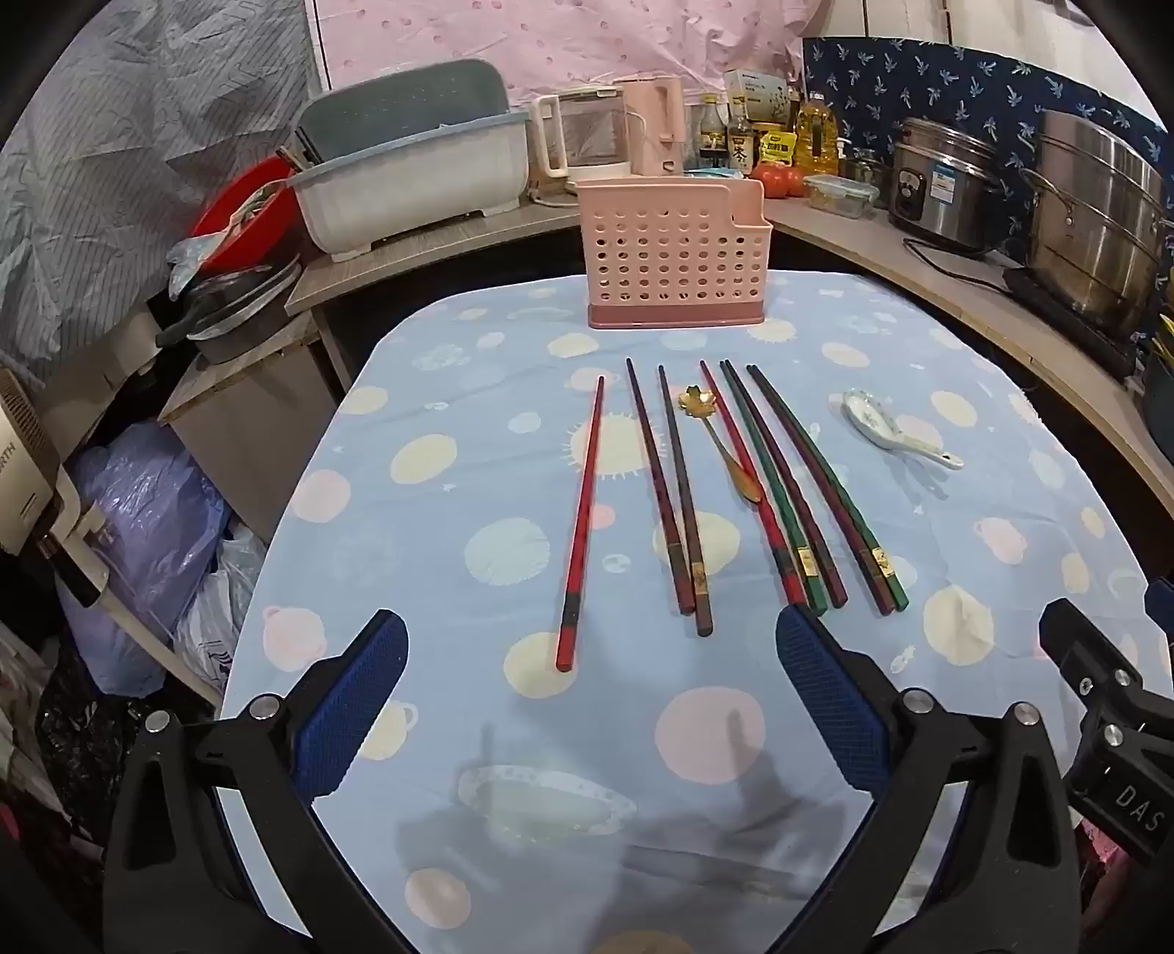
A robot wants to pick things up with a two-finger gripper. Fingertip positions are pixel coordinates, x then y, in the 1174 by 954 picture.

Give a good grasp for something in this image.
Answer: [[674, 387], [723, 417]]

